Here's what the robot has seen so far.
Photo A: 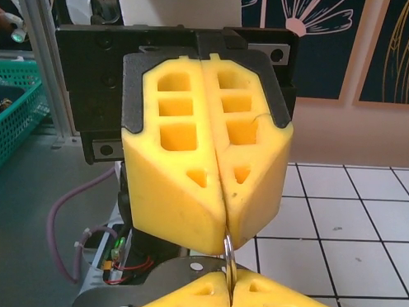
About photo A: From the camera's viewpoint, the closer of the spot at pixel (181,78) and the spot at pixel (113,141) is the spot at pixel (181,78).
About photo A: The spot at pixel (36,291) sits 41.4 centimetres from the camera.
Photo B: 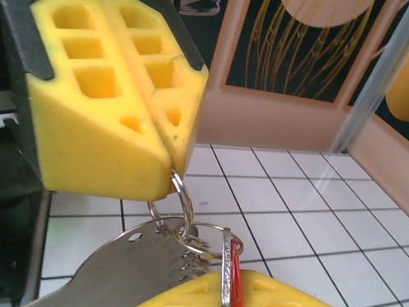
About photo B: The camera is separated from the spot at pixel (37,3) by 9.1 centimetres.
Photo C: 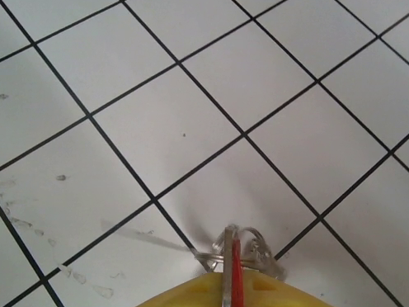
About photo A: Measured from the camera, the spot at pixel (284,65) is 15.3 centimetres away.
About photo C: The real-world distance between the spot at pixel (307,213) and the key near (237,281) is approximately 21.4 centimetres.
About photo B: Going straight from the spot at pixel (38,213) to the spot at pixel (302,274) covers 38.9 centimetres.
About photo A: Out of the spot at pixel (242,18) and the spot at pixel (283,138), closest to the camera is the spot at pixel (283,138).
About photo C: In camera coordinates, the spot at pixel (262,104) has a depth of 31.3 centimetres.
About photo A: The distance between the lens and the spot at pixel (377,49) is 60.9 centimetres.
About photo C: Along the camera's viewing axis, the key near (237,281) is 7.4 centimetres out.
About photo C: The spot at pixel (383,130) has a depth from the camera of 30.8 centimetres.
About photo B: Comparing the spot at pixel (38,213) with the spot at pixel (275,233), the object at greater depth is the spot at pixel (275,233).
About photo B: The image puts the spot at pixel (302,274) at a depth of 47.6 centimetres.
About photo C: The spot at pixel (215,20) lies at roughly 35.4 centimetres from the camera.
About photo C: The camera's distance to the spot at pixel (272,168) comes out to 28.7 centimetres.
